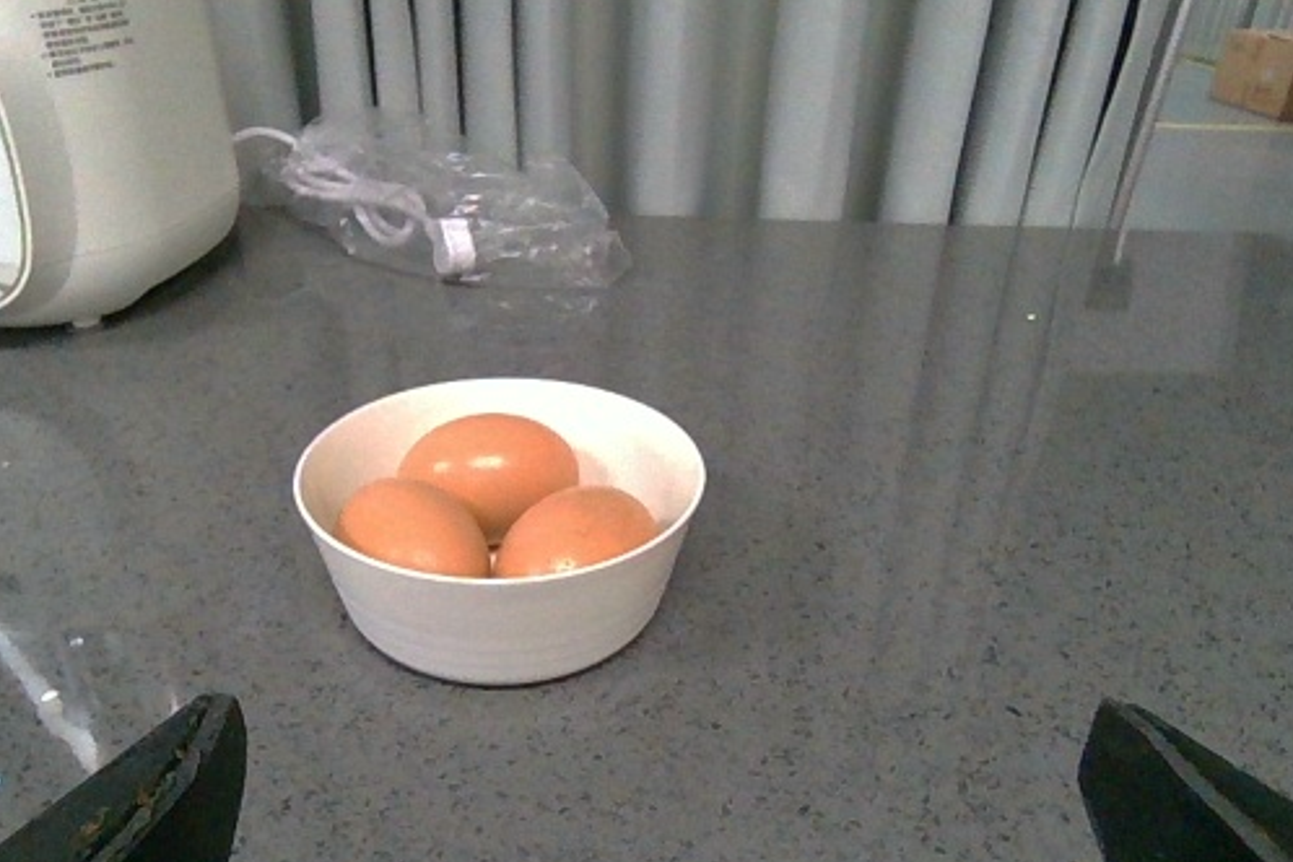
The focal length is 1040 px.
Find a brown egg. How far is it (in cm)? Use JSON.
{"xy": [395, 523], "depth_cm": 28.6}
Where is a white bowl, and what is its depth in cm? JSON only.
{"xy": [528, 629], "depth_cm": 27.2}
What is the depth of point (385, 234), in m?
0.637
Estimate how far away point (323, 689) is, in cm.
29.2
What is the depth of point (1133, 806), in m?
0.093
